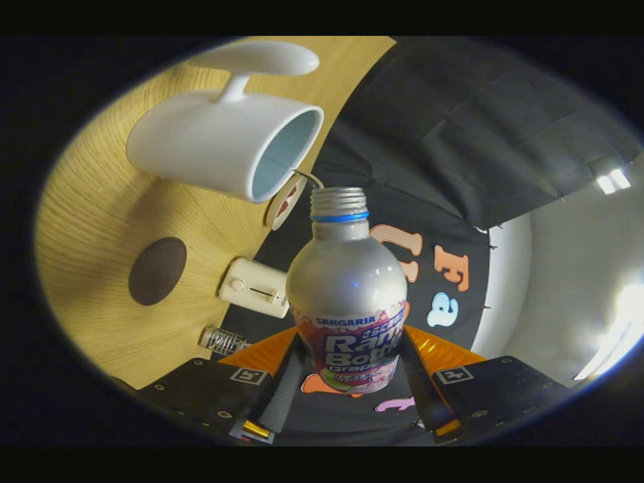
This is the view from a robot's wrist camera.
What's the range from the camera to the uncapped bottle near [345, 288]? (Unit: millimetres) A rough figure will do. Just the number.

89

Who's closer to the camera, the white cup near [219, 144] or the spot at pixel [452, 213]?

white cup near [219, 144]

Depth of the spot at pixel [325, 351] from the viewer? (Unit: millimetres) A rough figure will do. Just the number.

103

